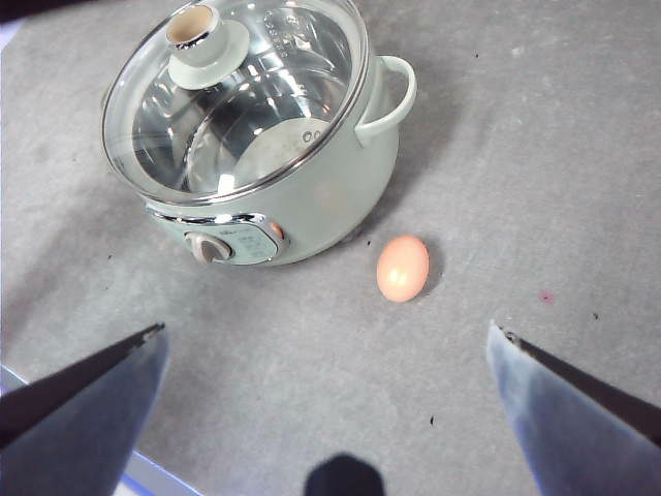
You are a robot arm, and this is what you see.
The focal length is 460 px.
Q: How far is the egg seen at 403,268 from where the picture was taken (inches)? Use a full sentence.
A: The range from the camera to the egg seen at 403,268 is 14.8 in.
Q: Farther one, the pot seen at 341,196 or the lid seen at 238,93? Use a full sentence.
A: From the camera's viewpoint, the farther of the pot seen at 341,196 and the lid seen at 238,93 is the lid.
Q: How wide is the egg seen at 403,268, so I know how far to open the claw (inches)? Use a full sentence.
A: A grasp on the egg seen at 403,268 requires a jaw opening of about 1.7 in.
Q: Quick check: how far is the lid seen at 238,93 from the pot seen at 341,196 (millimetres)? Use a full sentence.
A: The lid seen at 238,93 and the pot seen at 341,196 sit about 180 mm from each other.
